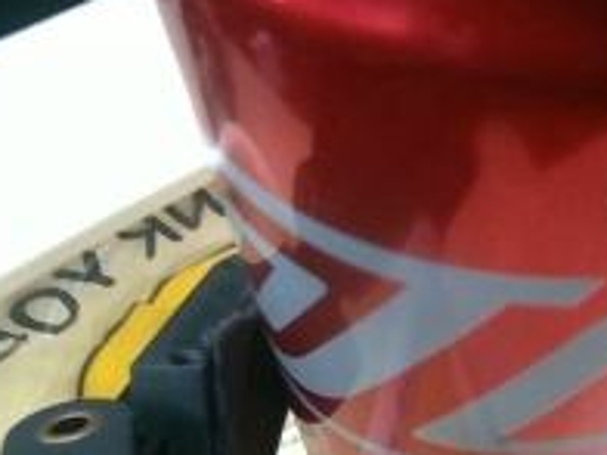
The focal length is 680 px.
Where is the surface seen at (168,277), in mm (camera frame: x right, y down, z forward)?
(-39, 15, 208)

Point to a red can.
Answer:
(537, 255)

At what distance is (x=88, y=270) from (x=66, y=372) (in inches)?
1.39

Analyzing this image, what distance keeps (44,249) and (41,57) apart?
0.371 metres

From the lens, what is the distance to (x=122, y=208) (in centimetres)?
18.6

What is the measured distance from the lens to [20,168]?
434 millimetres

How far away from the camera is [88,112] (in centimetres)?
45.9

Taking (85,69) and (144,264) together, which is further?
(85,69)

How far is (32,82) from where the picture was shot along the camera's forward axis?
0.493 m

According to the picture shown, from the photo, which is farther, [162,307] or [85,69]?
[85,69]

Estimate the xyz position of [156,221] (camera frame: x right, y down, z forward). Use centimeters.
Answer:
(-3.9, -0.2, 19.4)

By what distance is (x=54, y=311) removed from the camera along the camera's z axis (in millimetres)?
190

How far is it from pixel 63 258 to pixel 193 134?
0.253m

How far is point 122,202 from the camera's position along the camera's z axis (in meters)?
0.185

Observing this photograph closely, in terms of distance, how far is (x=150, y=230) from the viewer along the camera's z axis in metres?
0.195

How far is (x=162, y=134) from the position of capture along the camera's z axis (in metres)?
0.434
